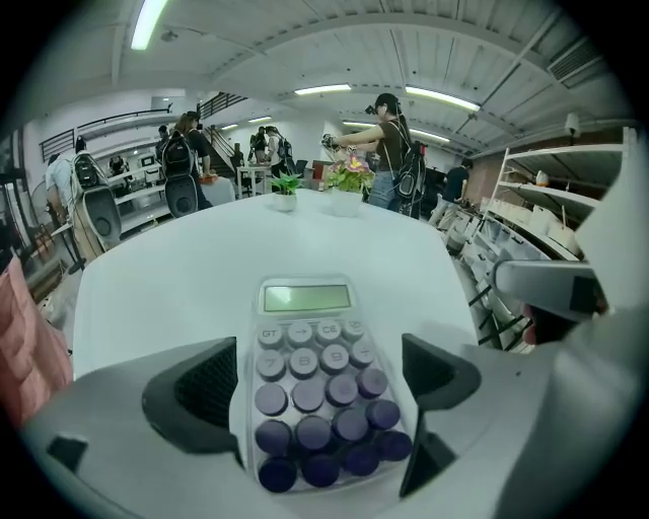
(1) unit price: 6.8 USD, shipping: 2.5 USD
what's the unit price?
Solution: 6.8 USD
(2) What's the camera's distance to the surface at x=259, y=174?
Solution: roughly 3.361 m
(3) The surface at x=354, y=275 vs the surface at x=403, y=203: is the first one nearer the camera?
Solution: yes
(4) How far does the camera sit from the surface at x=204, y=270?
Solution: roughly 0.176 m
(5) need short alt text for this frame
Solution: Wrist-camera view of a gripper over a calculator on a white table in a busy room.
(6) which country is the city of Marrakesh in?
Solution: Morocco
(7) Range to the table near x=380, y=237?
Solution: roughly 0.332 m
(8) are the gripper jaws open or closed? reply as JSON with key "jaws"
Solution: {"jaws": "open"}
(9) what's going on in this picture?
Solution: A gripper is positioned over a calculator with round purple keys on a white table, with potted plants at the far end and several people standing around the room behind it.
